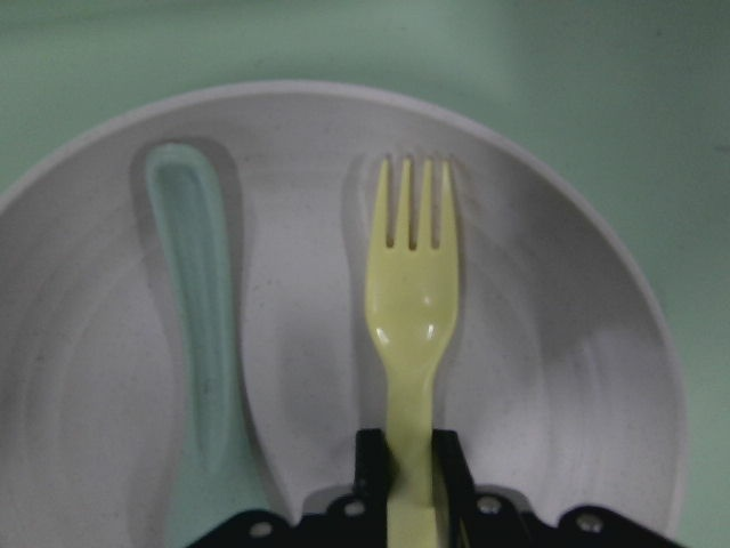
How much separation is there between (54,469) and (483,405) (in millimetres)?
125

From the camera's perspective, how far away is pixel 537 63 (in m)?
0.145

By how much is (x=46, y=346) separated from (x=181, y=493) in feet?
0.186

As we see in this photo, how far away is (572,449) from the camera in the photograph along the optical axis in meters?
0.164

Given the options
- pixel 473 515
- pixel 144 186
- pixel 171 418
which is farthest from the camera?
pixel 171 418

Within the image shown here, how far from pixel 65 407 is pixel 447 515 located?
110 millimetres

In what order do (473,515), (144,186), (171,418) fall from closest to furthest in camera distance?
(473,515) < (144,186) < (171,418)

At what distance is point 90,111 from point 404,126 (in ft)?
0.269

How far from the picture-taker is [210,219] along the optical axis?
0.136 m

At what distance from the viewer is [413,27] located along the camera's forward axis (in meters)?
0.140

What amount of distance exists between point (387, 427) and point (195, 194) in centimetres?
8.2

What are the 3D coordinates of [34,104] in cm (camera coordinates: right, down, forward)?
(-8.6, -4.4, 13.6)

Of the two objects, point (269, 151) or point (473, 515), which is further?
point (269, 151)

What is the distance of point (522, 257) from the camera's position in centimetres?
14.5

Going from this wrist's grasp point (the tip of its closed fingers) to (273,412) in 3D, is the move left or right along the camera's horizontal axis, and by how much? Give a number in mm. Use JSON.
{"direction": "left", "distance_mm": 39}

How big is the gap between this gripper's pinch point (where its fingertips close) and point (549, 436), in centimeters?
4.5

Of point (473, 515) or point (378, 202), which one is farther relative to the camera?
point (378, 202)

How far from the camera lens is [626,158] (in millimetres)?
151

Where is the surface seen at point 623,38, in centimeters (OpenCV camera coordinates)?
(7.1, -6.5, 14.5)

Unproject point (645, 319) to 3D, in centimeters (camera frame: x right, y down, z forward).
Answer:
(7.0, 1.1, 13.3)

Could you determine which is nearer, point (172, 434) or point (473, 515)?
point (473, 515)

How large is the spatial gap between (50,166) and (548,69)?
127 millimetres

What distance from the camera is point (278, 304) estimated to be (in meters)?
0.149

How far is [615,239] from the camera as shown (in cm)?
12.7

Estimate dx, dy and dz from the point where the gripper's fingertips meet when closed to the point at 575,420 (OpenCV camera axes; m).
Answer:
(0.052, -0.013, 0.002)

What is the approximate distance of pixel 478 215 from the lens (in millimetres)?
143
